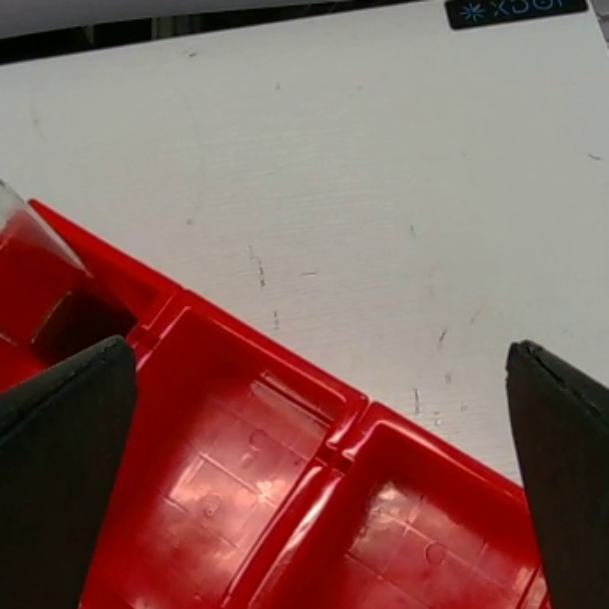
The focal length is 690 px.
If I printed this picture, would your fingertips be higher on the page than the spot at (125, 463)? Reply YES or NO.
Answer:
YES
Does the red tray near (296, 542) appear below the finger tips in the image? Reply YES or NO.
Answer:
YES
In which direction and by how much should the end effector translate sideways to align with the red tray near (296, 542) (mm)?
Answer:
Left 18 mm
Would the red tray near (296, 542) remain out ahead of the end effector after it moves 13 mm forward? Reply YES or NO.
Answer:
YES
